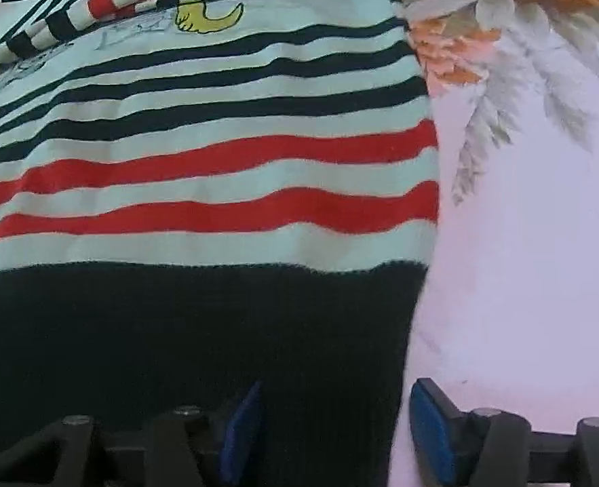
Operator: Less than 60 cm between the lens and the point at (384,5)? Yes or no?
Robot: Yes.
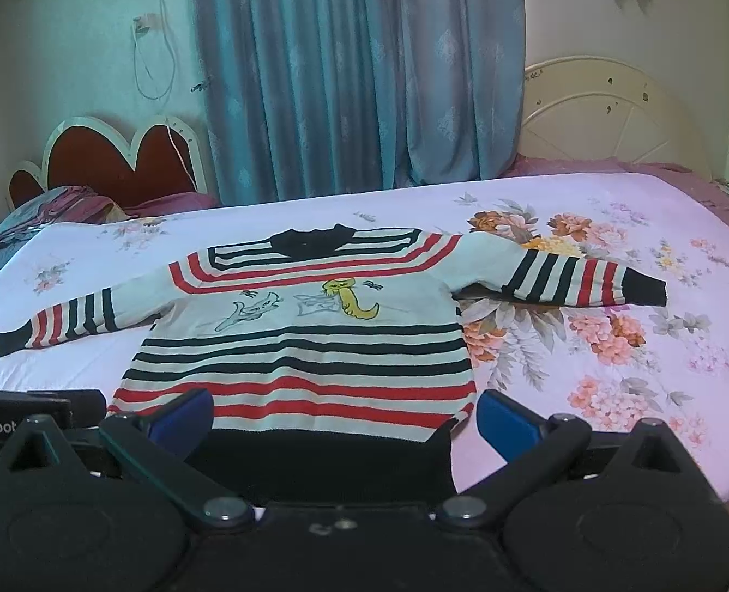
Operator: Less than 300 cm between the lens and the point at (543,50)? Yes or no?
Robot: Yes.
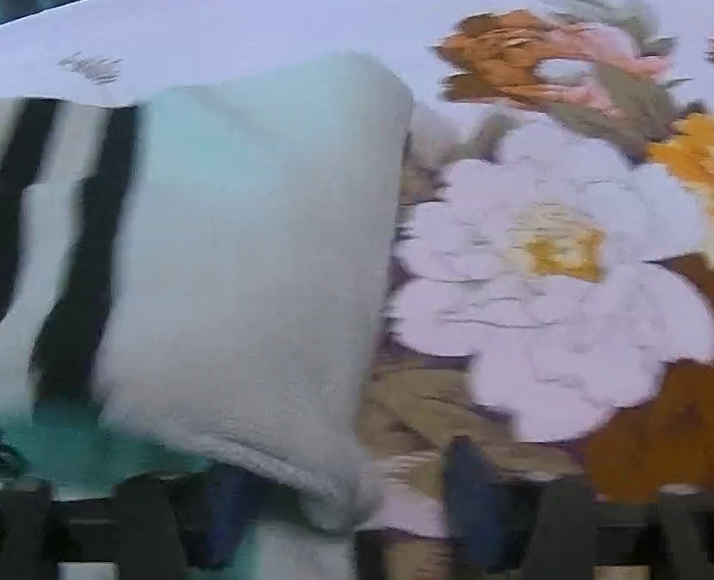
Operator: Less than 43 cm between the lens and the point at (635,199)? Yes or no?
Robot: Yes.
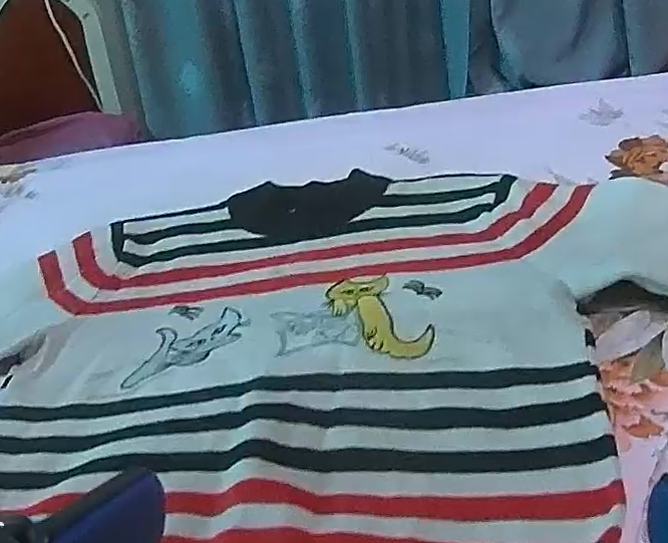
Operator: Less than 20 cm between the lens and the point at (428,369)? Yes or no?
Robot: No.
